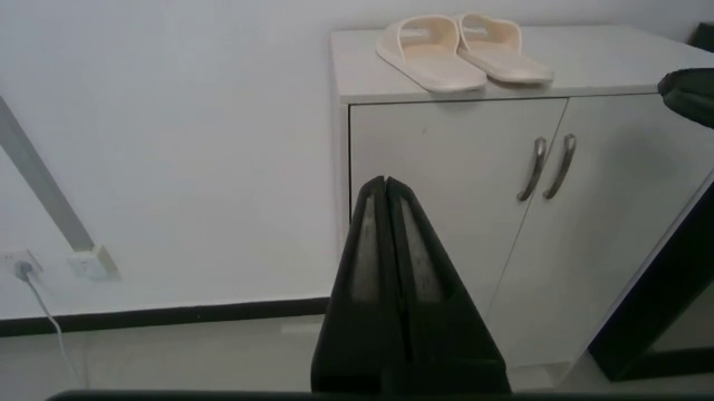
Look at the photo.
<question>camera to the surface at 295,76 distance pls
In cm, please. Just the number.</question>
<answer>57.2</answer>
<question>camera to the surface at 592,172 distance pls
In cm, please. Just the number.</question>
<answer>42.9</answer>
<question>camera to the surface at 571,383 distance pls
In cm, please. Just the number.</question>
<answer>84.2</answer>
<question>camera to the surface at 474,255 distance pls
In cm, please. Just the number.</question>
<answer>49.8</answer>
